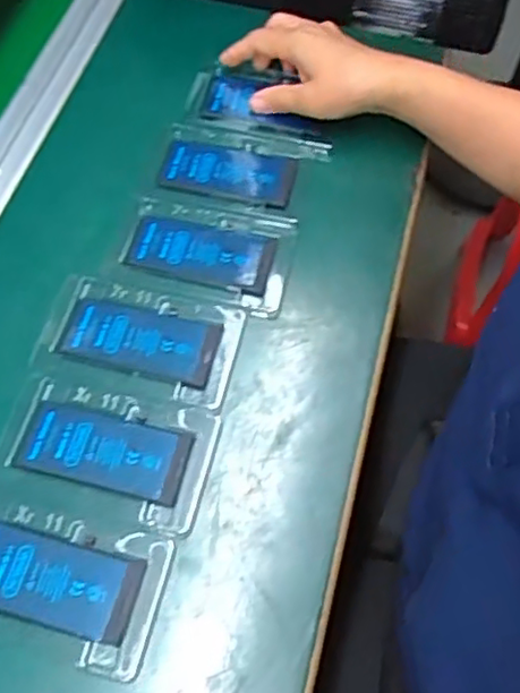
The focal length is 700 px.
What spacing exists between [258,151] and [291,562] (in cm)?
30.0

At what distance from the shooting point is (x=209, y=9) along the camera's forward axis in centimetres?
60.9

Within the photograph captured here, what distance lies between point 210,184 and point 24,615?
307mm

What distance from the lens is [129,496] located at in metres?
0.44

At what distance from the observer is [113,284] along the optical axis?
0.49m

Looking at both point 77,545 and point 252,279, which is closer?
point 77,545

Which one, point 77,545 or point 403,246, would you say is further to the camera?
point 403,246

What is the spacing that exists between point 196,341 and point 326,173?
0.553 ft

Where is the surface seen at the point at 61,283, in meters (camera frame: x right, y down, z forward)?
(-0.139, -0.045, 0.501)

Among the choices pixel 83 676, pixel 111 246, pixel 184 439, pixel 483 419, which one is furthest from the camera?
pixel 111 246

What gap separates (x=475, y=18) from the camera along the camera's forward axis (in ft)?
1.80

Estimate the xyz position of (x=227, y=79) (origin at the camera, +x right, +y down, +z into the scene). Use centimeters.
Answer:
(-2.8, -22.7, 57.8)

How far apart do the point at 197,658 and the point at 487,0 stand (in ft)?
1.69

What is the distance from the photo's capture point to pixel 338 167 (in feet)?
1.75

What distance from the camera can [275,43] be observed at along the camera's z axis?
1.715 ft

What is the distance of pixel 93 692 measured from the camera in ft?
1.32

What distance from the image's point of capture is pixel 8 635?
16.26 inches

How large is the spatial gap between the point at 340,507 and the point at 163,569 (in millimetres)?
109

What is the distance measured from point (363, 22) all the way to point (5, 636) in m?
0.54

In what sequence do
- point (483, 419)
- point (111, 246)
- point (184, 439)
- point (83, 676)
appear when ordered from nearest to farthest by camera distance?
point (483, 419), point (83, 676), point (184, 439), point (111, 246)

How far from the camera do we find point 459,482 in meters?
0.33

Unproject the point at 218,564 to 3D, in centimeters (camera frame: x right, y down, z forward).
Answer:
(-2.4, 12.4, 42.6)

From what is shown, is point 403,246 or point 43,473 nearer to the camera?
point 43,473
